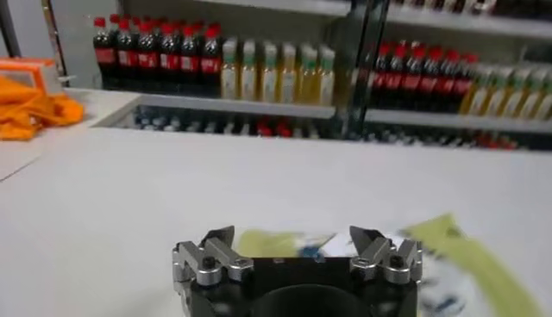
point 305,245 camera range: 311 millimetres.
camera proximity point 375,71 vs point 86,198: Point 86,198.
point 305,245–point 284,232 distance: 32 millimetres.
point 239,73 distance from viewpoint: 1026 millimetres.
